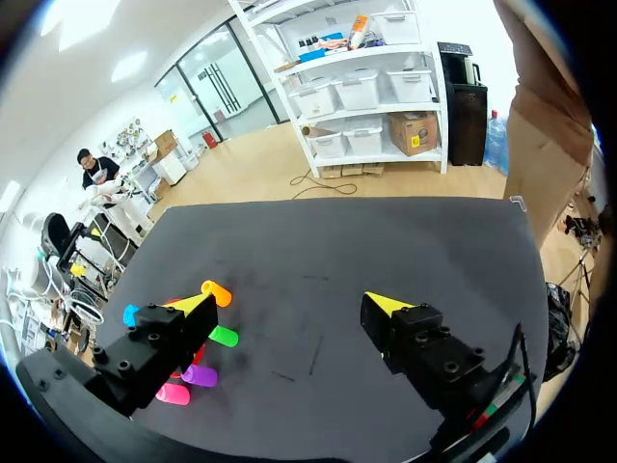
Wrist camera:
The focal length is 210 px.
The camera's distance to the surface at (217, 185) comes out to 257.1 centimetres.
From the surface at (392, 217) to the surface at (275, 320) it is 26.3 centimetres.
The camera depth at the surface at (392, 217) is 33.4 centimetres.
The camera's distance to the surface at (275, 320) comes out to 28.9 centimetres.
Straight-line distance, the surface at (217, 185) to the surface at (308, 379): 269.8 centimetres.
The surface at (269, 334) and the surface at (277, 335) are 1.3 centimetres apart.
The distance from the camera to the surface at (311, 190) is 171.7 centimetres.
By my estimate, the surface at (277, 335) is 27.1 centimetres from the camera.
